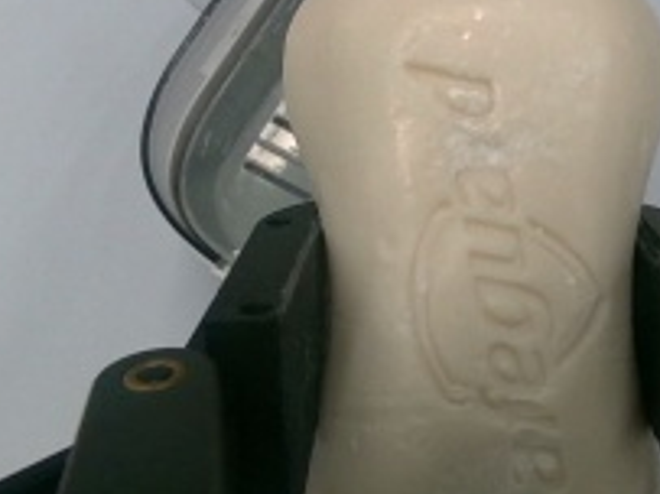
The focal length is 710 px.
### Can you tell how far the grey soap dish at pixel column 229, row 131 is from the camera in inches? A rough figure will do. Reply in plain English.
The grey soap dish at pixel column 229, row 131 sits about 8 inches away.

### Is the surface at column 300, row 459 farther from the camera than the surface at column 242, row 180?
No.

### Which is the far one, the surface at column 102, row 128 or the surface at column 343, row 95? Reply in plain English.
The surface at column 102, row 128 sits farther back.

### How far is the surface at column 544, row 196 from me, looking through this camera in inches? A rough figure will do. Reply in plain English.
The depth is 3 inches.

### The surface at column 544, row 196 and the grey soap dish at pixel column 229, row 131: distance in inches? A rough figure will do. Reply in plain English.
It's about 5 inches.

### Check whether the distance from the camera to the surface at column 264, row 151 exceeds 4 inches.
Yes.

